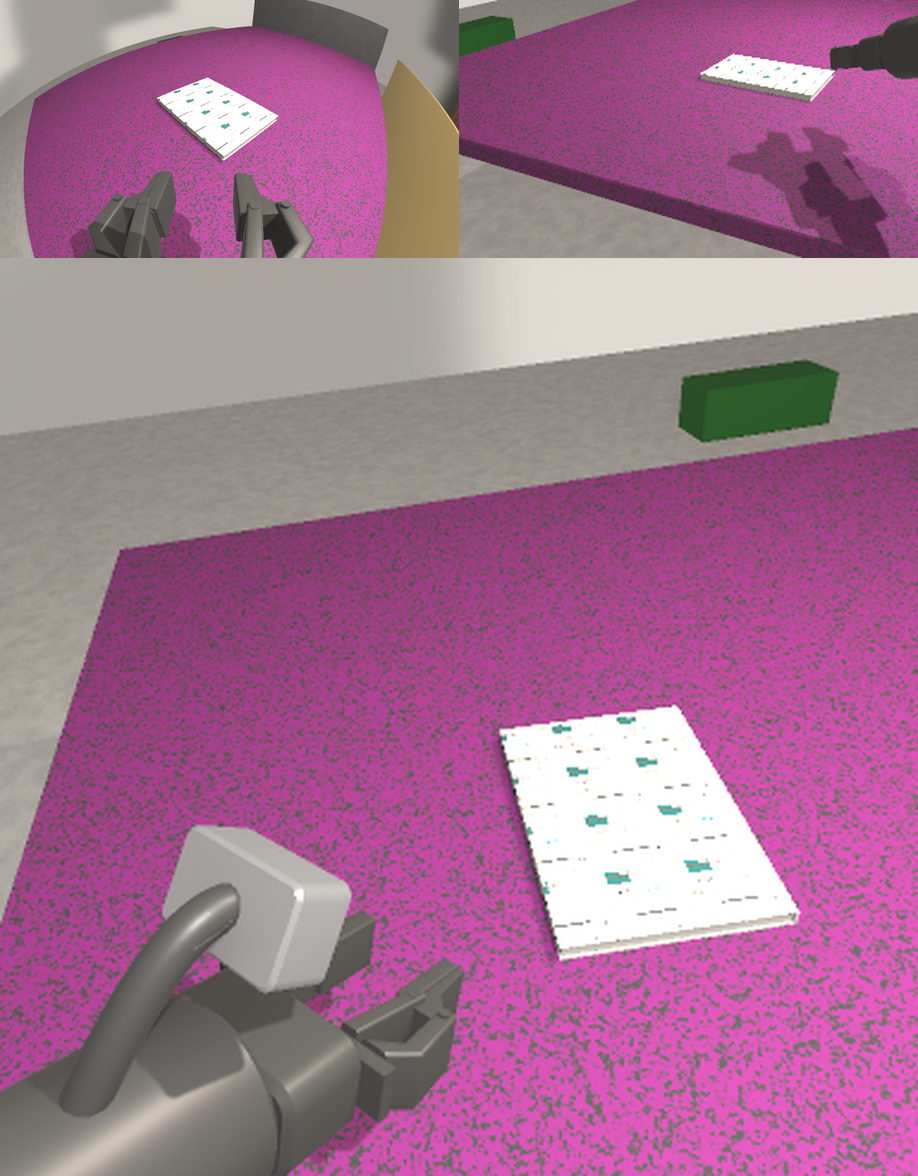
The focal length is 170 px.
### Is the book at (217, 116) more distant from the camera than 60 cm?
no

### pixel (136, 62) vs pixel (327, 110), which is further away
pixel (136, 62)

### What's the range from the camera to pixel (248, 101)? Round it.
35 cm

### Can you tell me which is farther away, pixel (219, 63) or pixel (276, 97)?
pixel (219, 63)

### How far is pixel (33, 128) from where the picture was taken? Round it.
26 cm

